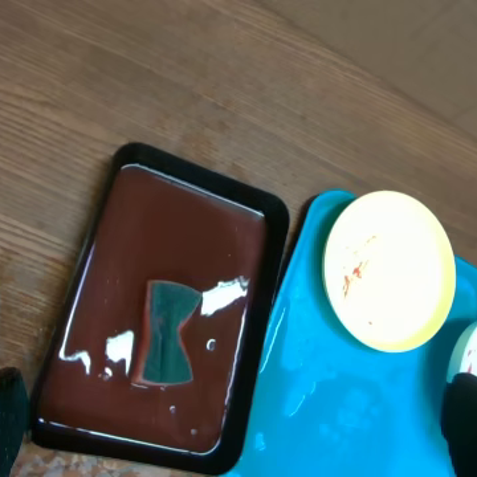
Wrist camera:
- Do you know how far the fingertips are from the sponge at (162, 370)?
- 33 cm.
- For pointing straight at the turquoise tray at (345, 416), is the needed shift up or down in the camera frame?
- Down.
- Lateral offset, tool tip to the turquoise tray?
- Right by 12 cm.
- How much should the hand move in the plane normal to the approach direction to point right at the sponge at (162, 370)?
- Left by 7 cm and down by 22 cm.
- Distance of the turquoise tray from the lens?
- 47 cm.
